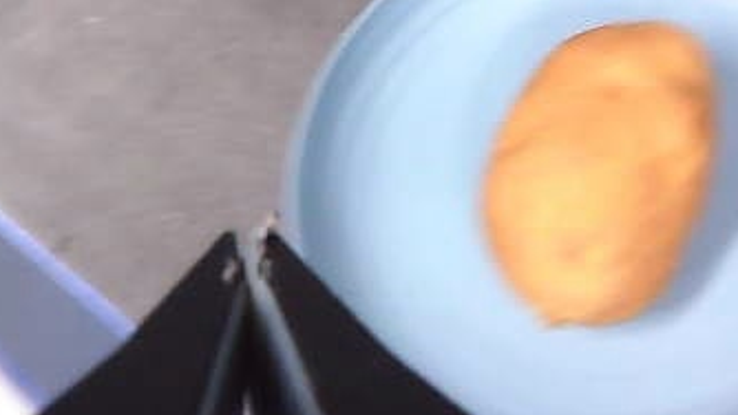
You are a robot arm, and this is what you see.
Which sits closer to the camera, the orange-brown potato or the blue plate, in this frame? The orange-brown potato.
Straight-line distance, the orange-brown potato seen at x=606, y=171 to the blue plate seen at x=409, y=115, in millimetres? 98 mm.
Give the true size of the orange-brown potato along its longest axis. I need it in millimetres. 88 mm.
